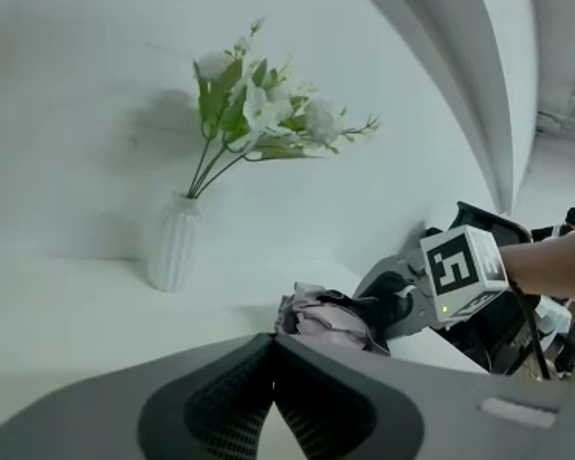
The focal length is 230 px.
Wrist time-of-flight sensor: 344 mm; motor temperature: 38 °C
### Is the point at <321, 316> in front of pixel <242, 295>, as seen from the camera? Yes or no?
yes

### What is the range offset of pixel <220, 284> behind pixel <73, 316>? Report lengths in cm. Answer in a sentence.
Pixel <220, 284> is 16.0 cm farther back.

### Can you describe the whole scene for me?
A white ribbed vase holding white flowers and green leaves stands on a pale surface against a white wall. To the right, a device carrying a cube with a black-and-white marker is at a crumpled pinkish-grey and dark fabric item, with someone's arm behind it. The camera's own dark gripper jaws fill the bottom of the view, and some dark equipment sits at the far right.

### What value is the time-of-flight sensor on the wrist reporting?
The wrist time-of-flight sensor is reporting 344 mm.

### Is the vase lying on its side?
No, the vase is standing upright.

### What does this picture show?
A gripper's dark jaws point toward a white surface with a vase of white flowers and a crumpled piece of fabric, while another gripper device reaches in from the right.

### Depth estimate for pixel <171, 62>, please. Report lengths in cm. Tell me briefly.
Somewhere near 22.6 cm.

